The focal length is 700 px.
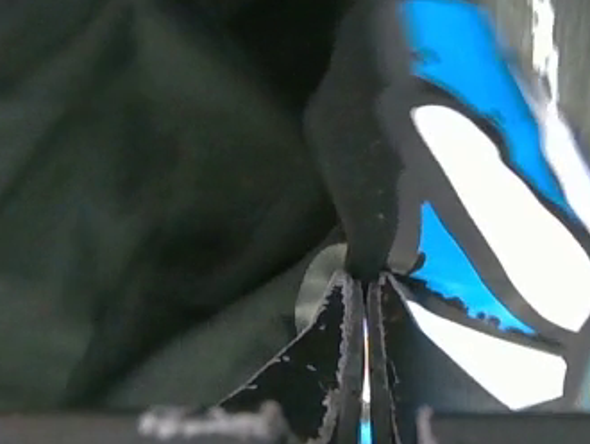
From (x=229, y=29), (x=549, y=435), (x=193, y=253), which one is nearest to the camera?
(x=549, y=435)

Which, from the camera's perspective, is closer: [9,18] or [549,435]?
[549,435]

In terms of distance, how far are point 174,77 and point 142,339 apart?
0.11 metres

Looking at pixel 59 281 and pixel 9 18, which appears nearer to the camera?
pixel 9 18

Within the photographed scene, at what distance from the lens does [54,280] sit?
0.30 metres

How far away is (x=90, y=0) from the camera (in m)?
0.26

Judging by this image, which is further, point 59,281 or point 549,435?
point 59,281

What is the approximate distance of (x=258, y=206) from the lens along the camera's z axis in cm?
27.5

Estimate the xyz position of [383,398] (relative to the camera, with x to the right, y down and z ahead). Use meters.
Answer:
(0.011, 0.021, 0.084)

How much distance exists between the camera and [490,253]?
16.8 cm

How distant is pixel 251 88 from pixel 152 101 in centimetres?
3.9

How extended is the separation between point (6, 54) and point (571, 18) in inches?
8.22

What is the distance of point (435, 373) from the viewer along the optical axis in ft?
0.30

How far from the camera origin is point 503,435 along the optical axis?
33 mm

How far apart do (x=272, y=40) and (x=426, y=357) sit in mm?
183

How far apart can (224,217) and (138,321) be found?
5.7 centimetres

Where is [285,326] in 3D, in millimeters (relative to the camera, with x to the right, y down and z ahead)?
(-3, 39, 264)

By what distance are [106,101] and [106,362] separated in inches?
4.26

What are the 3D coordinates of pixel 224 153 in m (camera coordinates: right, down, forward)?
(-0.026, -0.026, 0.270)

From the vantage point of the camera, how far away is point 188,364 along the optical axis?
282 millimetres

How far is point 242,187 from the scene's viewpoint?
0.27m

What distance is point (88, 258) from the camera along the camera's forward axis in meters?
0.29

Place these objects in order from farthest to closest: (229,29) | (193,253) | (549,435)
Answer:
(193,253) > (229,29) > (549,435)
